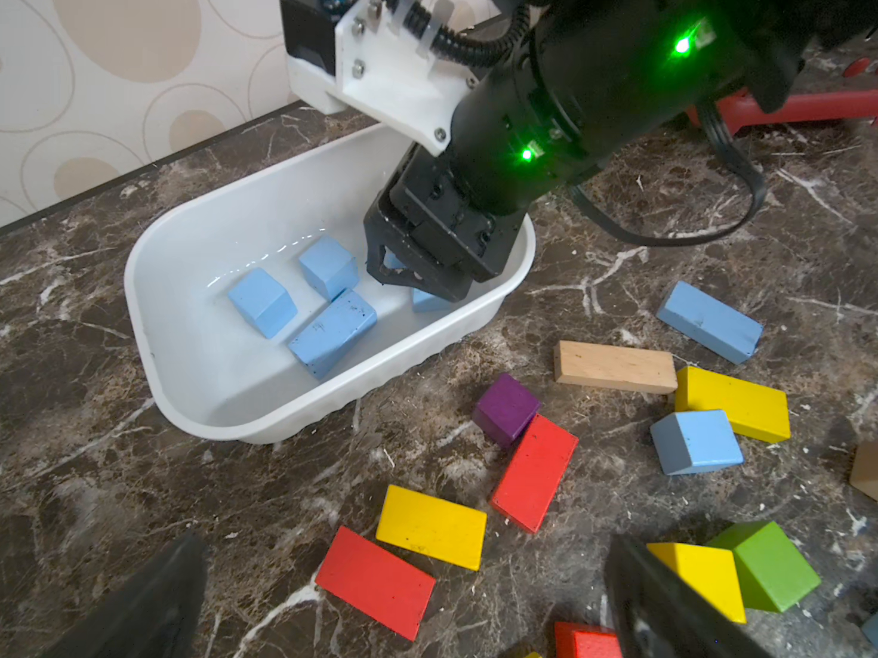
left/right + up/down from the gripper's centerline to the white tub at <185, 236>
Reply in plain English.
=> Shift 15.4 centimetres to the left and 1.5 centimetres up.
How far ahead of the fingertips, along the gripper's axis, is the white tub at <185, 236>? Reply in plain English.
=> Looks like 21.4 centimetres.
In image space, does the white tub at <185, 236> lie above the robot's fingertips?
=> Yes.
